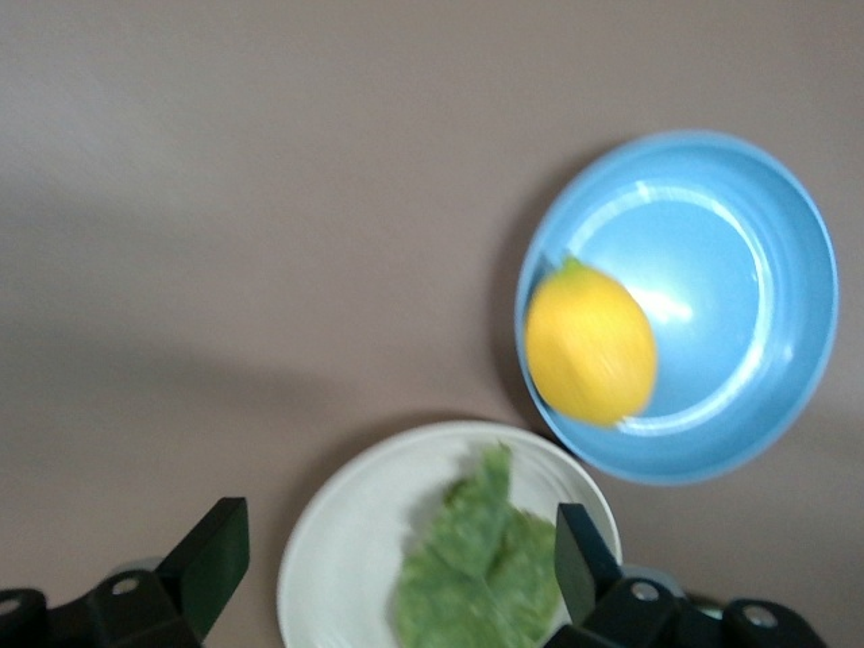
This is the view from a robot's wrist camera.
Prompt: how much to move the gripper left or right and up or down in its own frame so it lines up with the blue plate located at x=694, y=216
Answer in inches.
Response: right 6 inches, up 5 inches

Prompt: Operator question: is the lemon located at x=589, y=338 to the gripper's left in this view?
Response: no

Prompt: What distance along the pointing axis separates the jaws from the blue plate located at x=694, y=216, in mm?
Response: 148 millimeters

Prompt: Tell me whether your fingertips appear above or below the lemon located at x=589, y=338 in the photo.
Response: below

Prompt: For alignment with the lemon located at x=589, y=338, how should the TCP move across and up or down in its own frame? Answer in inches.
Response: right 3 inches, up 2 inches

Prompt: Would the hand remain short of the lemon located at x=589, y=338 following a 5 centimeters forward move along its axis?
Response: yes

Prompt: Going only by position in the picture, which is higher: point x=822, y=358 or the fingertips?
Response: point x=822, y=358

